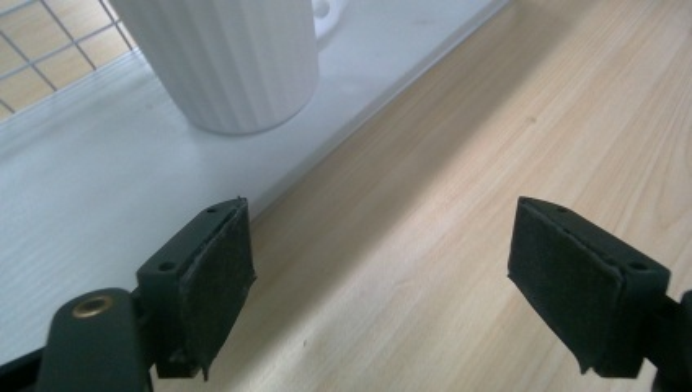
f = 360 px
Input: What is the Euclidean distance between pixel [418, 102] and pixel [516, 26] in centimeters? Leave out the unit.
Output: 10.8
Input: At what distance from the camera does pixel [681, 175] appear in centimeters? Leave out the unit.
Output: 18.4
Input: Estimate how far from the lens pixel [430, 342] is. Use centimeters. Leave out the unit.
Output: 14.7
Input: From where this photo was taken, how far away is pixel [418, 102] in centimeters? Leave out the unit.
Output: 21.7
